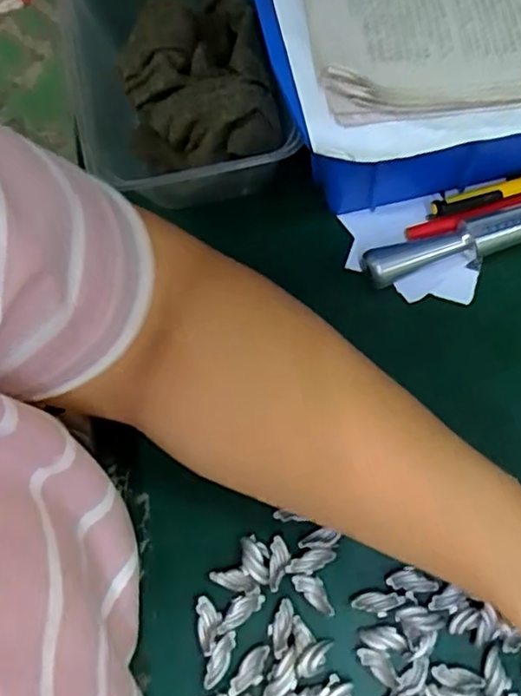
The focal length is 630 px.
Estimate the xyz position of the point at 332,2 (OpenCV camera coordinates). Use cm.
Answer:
(3.7, -16.9, 29.2)

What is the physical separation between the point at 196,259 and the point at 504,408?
0.613 feet

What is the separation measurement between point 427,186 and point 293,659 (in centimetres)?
25.9

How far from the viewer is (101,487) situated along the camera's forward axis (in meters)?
0.252

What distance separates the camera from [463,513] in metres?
0.219

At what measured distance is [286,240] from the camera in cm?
37.9

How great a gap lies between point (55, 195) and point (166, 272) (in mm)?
49

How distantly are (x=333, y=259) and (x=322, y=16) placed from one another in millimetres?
129

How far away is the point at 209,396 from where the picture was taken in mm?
239

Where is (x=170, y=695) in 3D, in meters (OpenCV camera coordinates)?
(-0.037, 0.157, 0.308)

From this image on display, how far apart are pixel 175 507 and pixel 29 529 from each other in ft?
0.382

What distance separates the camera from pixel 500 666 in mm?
290

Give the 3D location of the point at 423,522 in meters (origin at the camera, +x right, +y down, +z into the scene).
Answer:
(0.061, 0.063, 0.226)

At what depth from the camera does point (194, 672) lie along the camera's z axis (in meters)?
0.309

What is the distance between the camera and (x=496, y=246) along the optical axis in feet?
1.104

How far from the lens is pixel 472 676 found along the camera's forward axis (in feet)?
0.953

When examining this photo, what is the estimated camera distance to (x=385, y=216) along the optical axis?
14.33 inches
